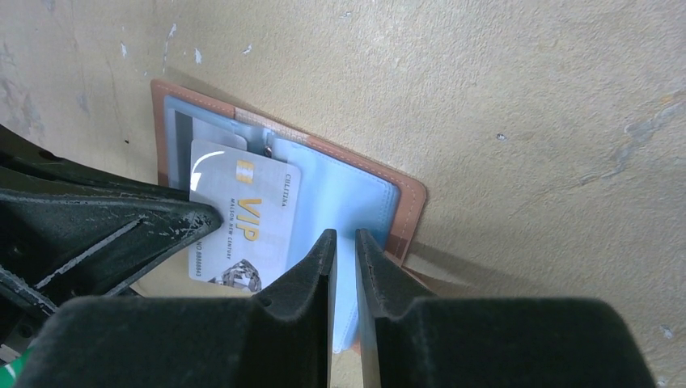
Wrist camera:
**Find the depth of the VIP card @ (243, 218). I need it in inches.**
Approx. 7.1 inches

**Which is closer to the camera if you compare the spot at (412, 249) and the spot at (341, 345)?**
The spot at (412, 249)

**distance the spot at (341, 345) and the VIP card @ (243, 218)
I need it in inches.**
Approx. 3.3 inches

